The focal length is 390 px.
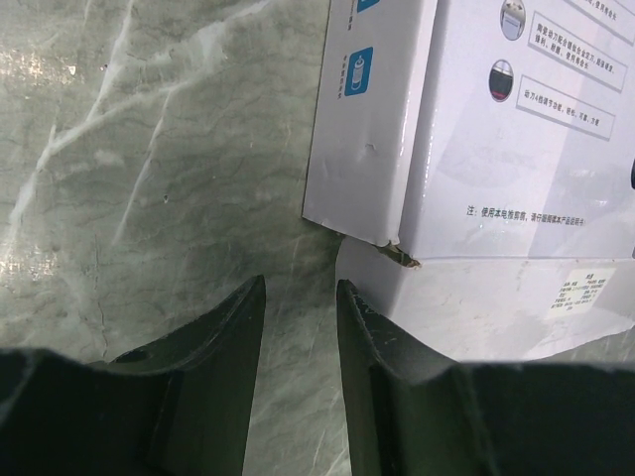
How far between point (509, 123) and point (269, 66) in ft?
0.308

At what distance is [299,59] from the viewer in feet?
0.530

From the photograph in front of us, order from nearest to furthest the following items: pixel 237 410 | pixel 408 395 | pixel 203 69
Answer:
pixel 408 395
pixel 237 410
pixel 203 69

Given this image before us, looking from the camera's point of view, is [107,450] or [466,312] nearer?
[107,450]

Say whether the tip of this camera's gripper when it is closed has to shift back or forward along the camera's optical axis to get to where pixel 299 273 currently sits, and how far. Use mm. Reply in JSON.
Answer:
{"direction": "forward", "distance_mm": 36}

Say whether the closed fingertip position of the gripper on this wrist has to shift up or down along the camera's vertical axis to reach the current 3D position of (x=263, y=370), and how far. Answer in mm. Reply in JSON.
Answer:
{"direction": "down", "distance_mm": 45}

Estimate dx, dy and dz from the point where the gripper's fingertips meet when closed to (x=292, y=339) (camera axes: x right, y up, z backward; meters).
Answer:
(-0.006, -0.031, -0.042)

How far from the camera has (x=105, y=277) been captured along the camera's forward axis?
0.143 m

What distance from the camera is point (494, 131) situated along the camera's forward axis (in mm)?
133

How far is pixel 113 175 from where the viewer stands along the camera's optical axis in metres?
0.137

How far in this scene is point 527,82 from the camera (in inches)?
5.40

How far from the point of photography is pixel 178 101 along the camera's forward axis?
14.2 centimetres

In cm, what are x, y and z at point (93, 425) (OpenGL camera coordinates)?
(-2.5, -2.1, -4.3)

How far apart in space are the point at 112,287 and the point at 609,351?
0.451 metres

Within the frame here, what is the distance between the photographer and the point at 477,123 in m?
0.129

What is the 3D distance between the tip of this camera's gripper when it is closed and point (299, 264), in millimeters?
35

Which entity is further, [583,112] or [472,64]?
[583,112]

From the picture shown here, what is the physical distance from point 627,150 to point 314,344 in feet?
0.584

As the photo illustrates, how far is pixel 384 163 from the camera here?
0.127 m

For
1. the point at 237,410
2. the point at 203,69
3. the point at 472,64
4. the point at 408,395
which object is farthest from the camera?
the point at 203,69

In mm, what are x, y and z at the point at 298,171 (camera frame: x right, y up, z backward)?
(-8, 31, -173)

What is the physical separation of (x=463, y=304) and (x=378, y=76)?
0.089 metres

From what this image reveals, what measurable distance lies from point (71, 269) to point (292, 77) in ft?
0.370

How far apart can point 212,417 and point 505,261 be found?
124mm

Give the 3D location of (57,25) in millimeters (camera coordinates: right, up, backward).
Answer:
(-81, 68, -120)

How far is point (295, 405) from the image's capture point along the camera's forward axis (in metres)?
0.201
